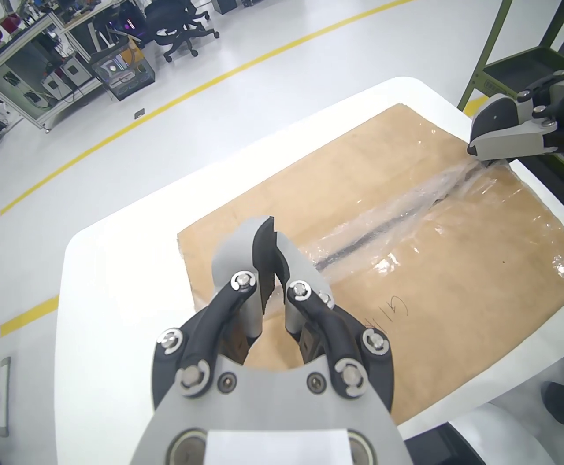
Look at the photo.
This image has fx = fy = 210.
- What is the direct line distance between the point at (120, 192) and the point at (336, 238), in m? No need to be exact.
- 1.85 m
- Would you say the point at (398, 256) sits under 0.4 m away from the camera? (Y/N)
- Y
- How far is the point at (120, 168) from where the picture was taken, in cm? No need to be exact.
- 166 cm
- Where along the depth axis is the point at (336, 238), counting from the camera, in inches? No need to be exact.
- 8 in
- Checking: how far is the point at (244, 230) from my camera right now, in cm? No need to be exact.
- 11 cm
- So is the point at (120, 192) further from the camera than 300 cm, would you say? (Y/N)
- N
